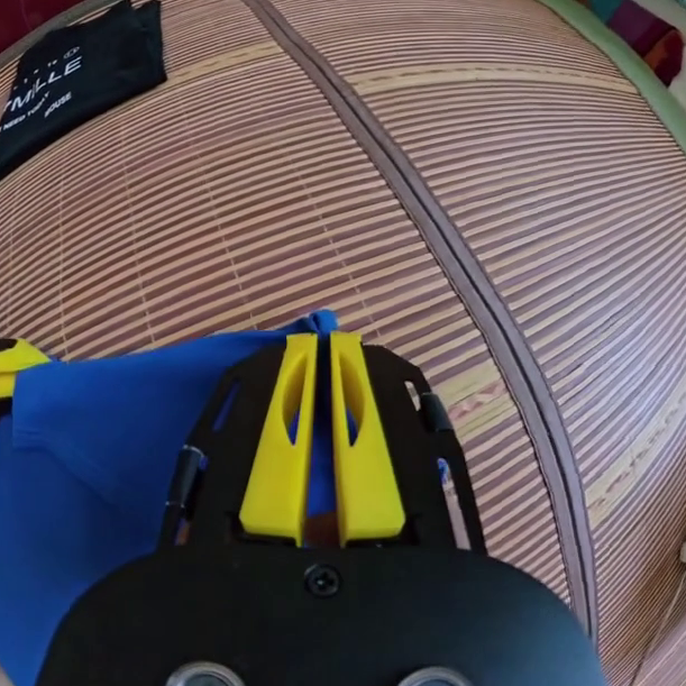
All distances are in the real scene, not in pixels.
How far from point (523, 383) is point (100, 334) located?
1.443 ft

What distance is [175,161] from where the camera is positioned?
327 mm

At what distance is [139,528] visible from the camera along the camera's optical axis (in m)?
0.229

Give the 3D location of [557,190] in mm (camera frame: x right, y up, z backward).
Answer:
(301, 210, -350)

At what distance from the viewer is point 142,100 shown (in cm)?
35.4

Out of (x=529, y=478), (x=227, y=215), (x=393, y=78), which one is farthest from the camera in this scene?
(x=393, y=78)

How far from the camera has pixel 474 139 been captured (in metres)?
0.359

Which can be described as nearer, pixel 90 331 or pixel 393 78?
pixel 90 331

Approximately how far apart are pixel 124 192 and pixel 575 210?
23.68 inches

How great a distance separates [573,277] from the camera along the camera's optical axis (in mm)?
319

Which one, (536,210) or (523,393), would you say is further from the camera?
(536,210)

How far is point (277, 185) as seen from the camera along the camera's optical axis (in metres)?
0.324

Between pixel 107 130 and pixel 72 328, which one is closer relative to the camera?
pixel 72 328

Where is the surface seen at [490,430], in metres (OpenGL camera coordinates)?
(0.140, -0.082, -0.273)

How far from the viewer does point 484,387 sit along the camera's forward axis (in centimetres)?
28.2

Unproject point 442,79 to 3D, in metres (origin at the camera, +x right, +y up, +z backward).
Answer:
(0.168, 0.424, -0.388)

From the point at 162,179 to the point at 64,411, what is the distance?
0.955ft

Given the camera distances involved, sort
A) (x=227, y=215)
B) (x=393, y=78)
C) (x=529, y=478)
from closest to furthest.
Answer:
1. (x=529, y=478)
2. (x=227, y=215)
3. (x=393, y=78)

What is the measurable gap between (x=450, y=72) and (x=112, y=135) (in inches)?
21.85

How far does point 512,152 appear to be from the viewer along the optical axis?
1.181 feet

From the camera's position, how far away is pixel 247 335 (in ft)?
0.827

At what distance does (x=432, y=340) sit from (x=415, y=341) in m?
0.017

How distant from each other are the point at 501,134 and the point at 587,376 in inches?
13.77
